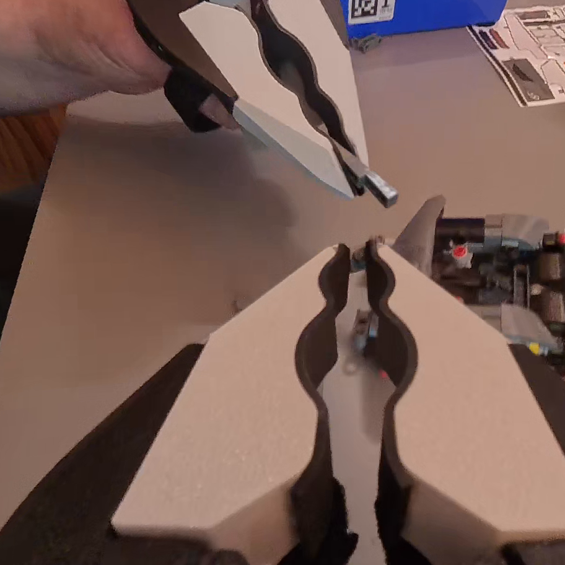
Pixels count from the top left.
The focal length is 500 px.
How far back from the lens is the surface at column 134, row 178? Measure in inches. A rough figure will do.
about 13 inches
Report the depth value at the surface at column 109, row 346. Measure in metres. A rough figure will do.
about 0.26 metres
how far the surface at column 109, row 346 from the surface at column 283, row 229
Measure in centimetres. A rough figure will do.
about 11 centimetres
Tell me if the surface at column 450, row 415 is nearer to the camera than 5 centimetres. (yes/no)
no
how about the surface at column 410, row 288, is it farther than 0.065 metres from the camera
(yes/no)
yes
